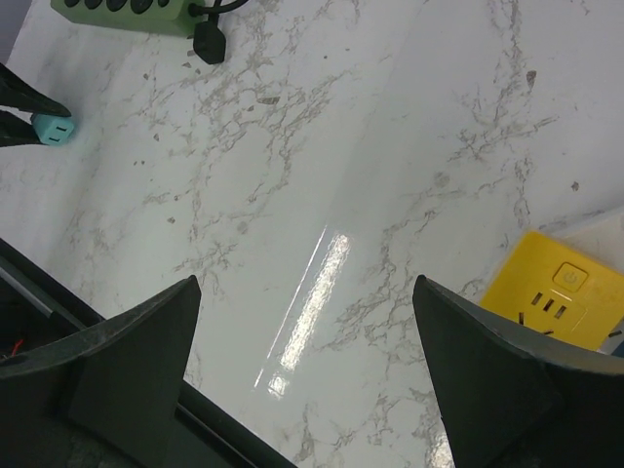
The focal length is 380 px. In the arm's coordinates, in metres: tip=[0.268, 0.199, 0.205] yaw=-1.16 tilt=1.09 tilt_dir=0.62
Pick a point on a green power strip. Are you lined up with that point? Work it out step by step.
Green power strip: at (161, 17)
Going straight down, the gripper lands at: (391, 296)
Error right in the picture ≈ -0.228 m
Error up in the picture ≈ 0.305 m
Picture right, in the arm's axes = (cos(yaw), sin(yaw)) = (cos(-1.16), sin(-1.16)) = (0.399, -0.917)
Picture up, in the arm's axes = (-sin(yaw), cos(yaw)) = (0.917, 0.399)
Move = error right × picture right + error up × picture up = -0.228 × (0.399, -0.917) + 0.305 × (0.917, 0.399) = (0.189, 0.331) m
New position = tip + move = (0.268, 0.199) + (0.189, 0.331) = (0.457, 0.530) m
Distance to move = √(0.189² + 0.331²) = 0.381 m
Lined up (within 0.02 m)? 0.381 ≥ 0.02, so no
